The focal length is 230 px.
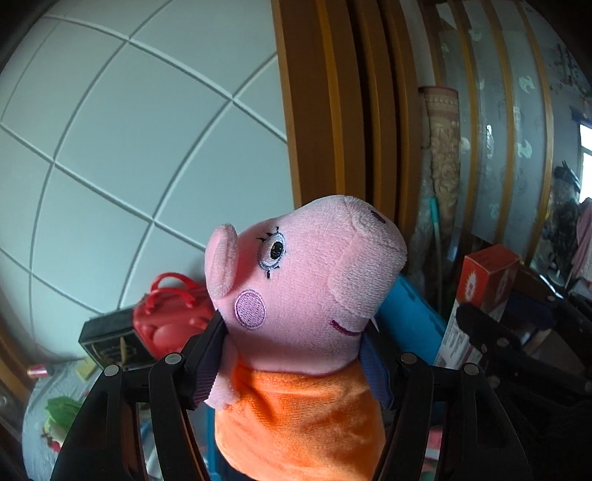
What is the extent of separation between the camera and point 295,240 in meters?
0.090

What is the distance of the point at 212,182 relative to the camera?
61.6 centimetres

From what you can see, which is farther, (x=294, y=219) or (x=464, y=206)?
(x=464, y=206)

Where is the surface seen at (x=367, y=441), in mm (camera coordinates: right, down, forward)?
(37, 91, 77)

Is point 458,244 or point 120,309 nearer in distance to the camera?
point 120,309

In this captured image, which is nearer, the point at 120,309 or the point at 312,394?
the point at 312,394

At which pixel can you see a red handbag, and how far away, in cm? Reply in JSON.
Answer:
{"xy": [167, 318], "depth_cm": 53.3}

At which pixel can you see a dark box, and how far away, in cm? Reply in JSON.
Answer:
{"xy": [111, 340], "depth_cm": 52.5}

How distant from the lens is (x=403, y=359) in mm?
73

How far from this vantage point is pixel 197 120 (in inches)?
20.43

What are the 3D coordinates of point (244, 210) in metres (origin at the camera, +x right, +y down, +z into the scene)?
(-0.148, -0.130, 0.691)

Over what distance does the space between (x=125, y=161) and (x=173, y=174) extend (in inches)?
6.20

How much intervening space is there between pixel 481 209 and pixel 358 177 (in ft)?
2.818

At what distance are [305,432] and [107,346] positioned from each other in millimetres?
800

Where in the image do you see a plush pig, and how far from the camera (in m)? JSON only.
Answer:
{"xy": [307, 296], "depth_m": 0.085}

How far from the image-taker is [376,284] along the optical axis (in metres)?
0.081

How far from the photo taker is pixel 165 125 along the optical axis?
48.8cm

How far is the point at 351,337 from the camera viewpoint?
8.8 centimetres

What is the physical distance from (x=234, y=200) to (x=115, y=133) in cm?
42.9

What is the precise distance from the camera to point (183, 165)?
0.559m
